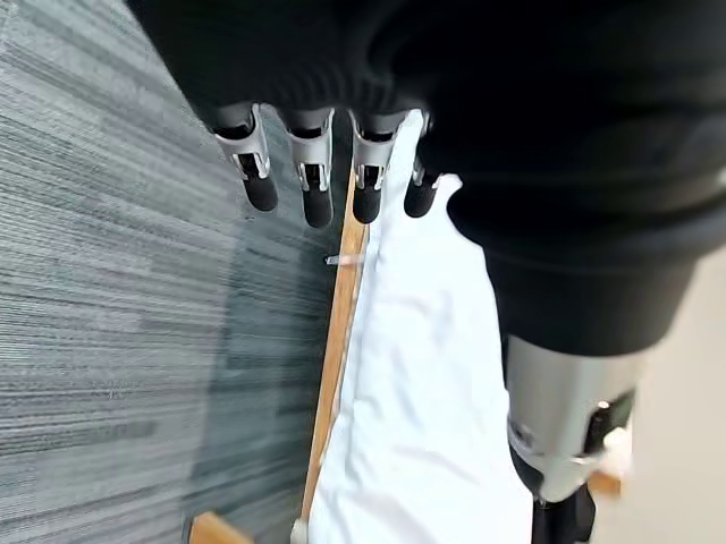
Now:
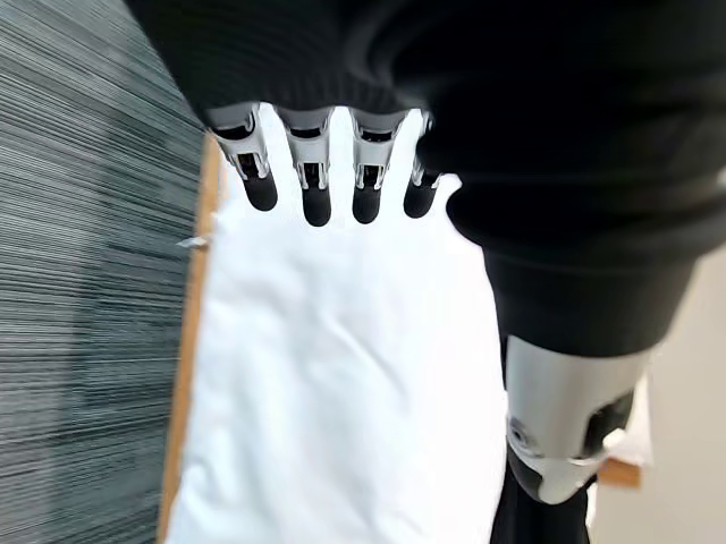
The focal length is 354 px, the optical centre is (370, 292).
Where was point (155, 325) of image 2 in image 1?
[270, 311]
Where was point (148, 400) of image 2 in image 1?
[262, 367]
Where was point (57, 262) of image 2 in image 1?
[218, 260]
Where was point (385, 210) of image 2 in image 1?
hidden
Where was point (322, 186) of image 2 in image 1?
on the gripper
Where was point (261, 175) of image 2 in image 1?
on the gripper
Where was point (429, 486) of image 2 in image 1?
hidden
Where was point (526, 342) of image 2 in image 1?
on the gripper
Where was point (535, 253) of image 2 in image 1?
on the gripper
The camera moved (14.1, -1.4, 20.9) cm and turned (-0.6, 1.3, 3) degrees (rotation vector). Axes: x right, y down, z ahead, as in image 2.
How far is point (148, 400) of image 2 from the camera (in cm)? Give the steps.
Match in image 1: (262, 367)
Lens distortion: small
Corrected for the turn = (262, 367) rotated by (0.6, -1.3, -3) degrees = (257, 369)
Shift in x = 257 − 148 = 109 px
Pixels from centre = 257 − 370 = -113 px
Depth = (focal length × move right − pixels from centre × move ahead) / shift = (354 × 14.1 − (-113) × 20.9) / 109 = (4991.4 − (-2361.7)) / 109 = 7353.1 / 109 = 67.5 cm
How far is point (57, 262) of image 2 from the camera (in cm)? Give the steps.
Match in image 1: (218, 260)
Lens distortion: small
Corrected for the turn = (218, 260) rotated by (0.6, -1.3, -3) degrees = (207, 264)
Shift in x = 207 − 57 = 150 px
Pixels from centre = 207 − 370 = -163 px
Depth = (focal length × move right − pixels from centre × move ahead) / shift = (354 × 14.1 − (-163) × 20.9) / 150 = (4991.4 − (-3406.7)) / 150 = 8398.1 / 150 = 56.0 cm
